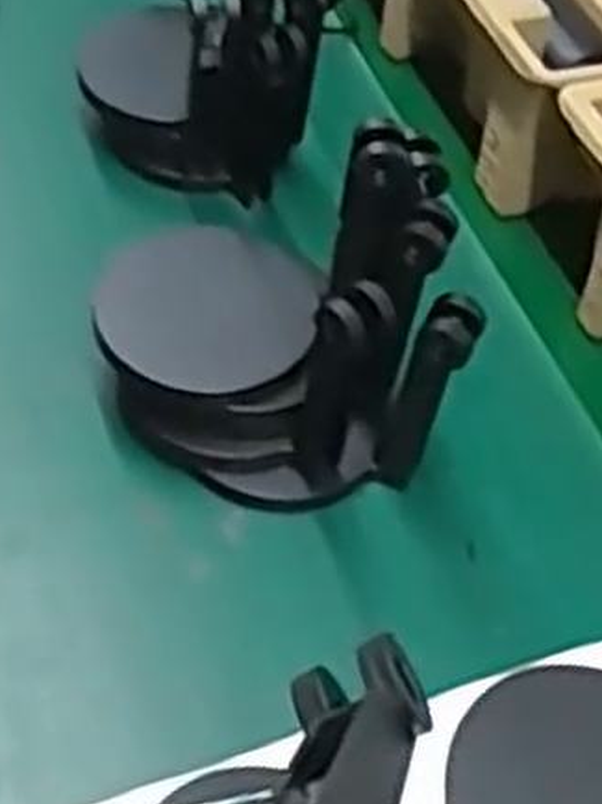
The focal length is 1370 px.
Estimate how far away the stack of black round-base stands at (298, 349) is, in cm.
58.0
